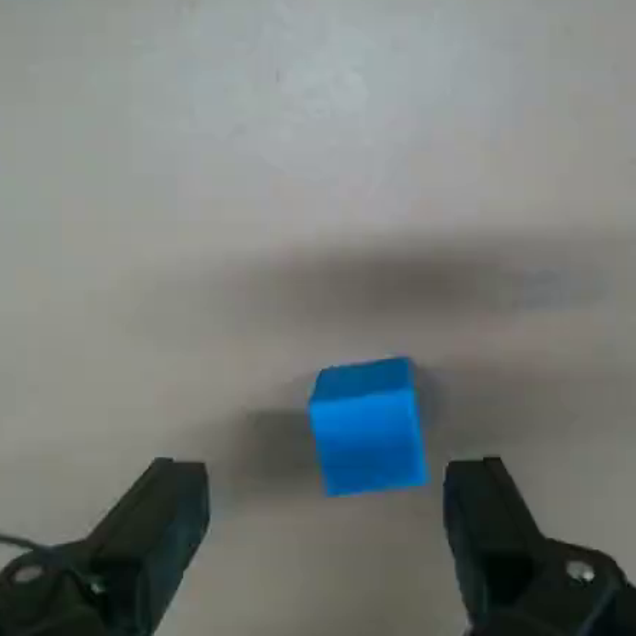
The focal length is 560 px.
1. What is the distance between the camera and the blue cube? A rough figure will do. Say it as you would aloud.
Seven inches.
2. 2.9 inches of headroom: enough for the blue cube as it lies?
Yes.
